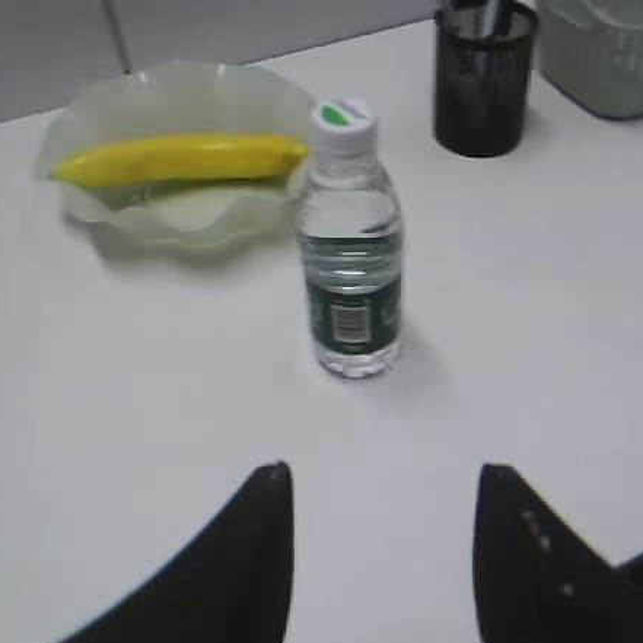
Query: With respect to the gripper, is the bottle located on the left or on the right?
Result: Left
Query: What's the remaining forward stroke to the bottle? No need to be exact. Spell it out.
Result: Two hundred sixty-two millimetres
